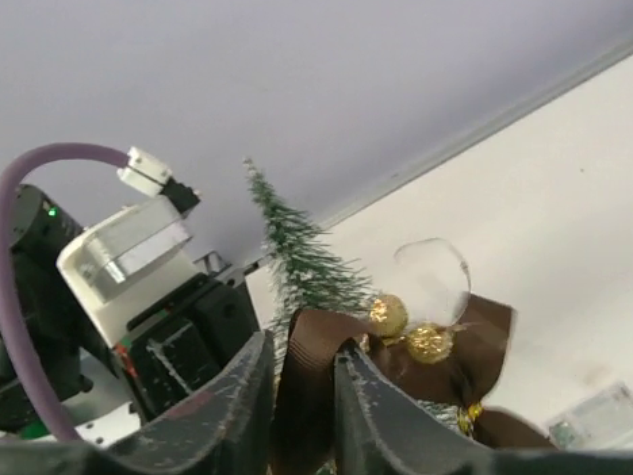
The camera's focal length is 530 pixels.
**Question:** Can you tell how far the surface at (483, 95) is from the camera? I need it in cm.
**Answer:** Roughly 73.0 centimeters.

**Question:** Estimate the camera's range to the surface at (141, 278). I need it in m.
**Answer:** Roughly 0.251 meters.

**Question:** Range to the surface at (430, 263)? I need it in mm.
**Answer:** It's 611 millimeters away.

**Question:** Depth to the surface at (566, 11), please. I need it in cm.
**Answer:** 68.2 centimeters from the camera.

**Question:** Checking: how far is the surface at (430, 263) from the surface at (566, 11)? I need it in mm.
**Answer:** Around 371 millimeters, point to point.

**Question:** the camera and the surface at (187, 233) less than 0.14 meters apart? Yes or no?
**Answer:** no

